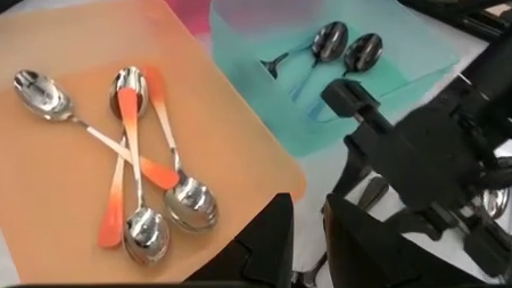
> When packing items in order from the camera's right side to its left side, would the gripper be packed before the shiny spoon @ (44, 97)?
yes
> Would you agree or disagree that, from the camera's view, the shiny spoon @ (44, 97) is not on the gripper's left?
disagree
